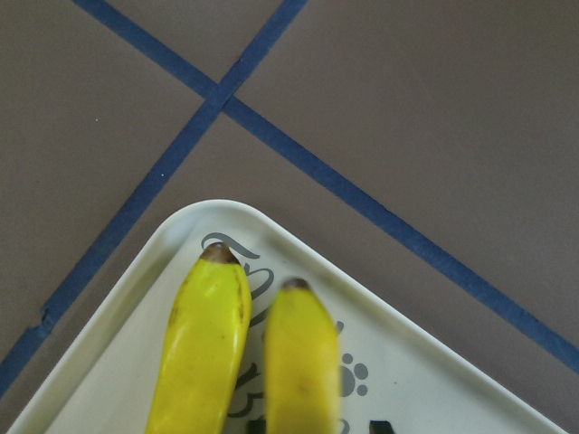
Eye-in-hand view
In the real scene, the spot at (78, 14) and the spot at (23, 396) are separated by 18.4 centimetres, point to point.
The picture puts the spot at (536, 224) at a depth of 20.5 centimetres.
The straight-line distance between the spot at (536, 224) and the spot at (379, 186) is 7.9 centimetres.
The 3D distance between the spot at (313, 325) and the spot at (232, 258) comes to 4.5 centimetres.
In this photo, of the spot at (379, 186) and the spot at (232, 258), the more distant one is the spot at (379, 186).
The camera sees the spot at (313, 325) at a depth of 15.8 centimetres.
